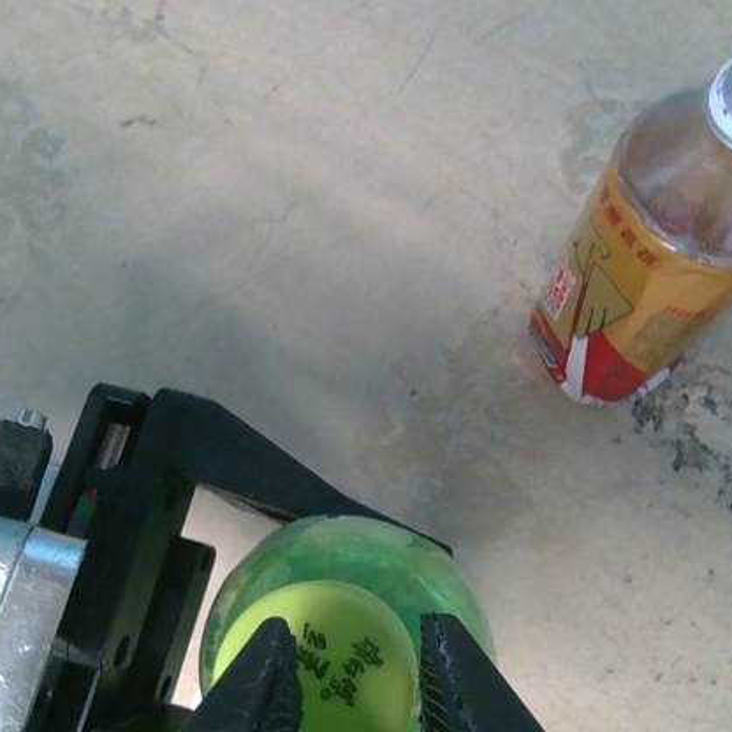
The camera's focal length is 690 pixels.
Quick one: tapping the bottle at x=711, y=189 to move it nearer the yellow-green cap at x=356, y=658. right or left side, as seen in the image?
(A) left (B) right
(B)
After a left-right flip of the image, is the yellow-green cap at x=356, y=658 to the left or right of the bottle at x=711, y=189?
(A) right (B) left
(A)
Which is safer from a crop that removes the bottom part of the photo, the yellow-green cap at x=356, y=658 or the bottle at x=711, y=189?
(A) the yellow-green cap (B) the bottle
(B)
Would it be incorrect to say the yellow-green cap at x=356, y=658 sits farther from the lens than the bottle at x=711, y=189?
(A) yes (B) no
(A)
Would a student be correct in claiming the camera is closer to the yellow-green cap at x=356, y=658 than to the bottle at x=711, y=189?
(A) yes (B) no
(A)
